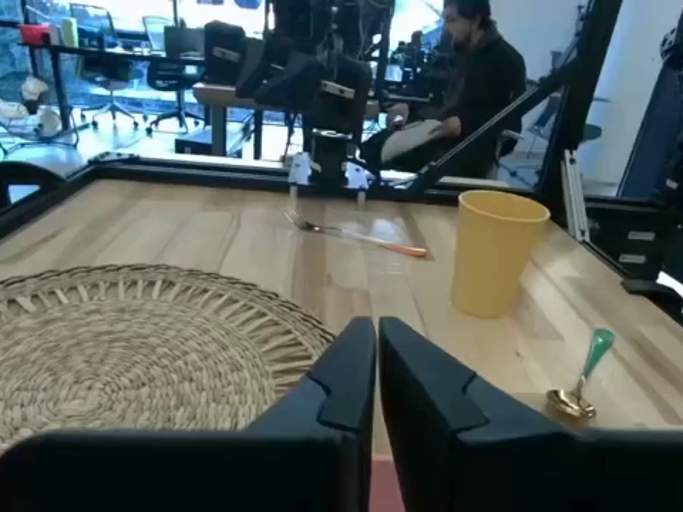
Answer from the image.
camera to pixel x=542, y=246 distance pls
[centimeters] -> Roughly 64.1 cm.
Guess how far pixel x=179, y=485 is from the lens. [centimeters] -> It's roughly 3.5 cm from the lens.
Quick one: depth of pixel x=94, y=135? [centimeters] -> About 391.4 cm.
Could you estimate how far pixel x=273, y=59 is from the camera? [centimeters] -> About 50.4 cm from the camera.
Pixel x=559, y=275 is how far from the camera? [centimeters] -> Maybe 56.0 cm.
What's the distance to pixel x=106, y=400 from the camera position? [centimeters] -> The depth is 29.5 cm.
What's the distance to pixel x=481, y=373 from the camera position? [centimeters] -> 36.8 cm or so.
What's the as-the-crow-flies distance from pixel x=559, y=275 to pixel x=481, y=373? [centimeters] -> It's about 25.6 cm.
